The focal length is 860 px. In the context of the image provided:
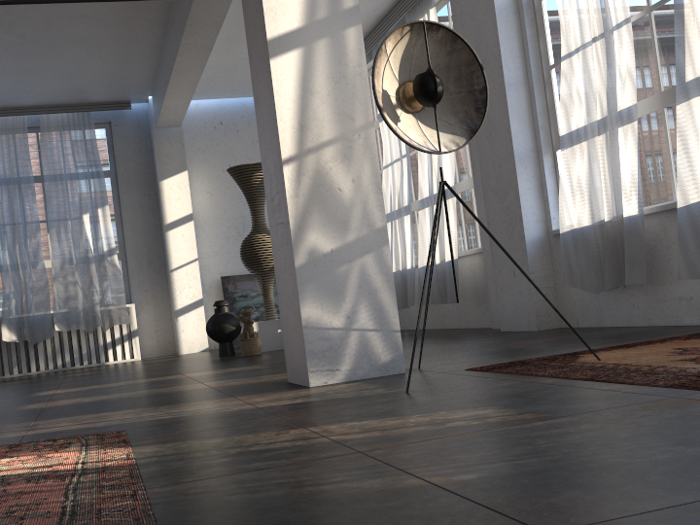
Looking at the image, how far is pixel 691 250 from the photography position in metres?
5.63

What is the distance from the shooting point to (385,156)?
1158 cm

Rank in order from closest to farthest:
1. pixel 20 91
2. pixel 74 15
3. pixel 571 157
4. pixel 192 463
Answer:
pixel 192 463, pixel 571 157, pixel 74 15, pixel 20 91

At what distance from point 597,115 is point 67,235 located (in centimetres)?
870

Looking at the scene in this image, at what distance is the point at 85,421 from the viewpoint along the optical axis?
4506 millimetres

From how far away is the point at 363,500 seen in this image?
1.93 metres

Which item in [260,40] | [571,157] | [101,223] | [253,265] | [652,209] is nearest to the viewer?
[260,40]

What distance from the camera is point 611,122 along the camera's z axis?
6.63 metres

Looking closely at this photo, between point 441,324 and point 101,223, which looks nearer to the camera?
point 441,324

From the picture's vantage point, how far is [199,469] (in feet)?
8.51

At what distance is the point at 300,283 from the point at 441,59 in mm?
1484

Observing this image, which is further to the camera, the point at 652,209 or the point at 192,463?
the point at 652,209

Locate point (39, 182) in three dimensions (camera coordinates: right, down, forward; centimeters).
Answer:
(-473, -122, 1303)

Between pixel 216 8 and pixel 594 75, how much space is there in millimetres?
3720

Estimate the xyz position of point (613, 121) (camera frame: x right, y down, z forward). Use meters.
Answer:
(2.01, -1.08, 6.63)

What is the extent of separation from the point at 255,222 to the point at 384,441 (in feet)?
27.0

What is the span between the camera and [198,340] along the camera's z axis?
43.2 ft

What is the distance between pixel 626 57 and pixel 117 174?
8979 mm

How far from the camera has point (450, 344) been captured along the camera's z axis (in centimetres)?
724

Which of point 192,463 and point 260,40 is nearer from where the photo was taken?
point 192,463

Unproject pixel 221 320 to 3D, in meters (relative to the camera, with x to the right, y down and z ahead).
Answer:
(-1.57, 0.70, 10.41)

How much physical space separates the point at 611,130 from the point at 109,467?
5009 millimetres

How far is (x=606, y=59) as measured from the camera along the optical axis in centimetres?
668
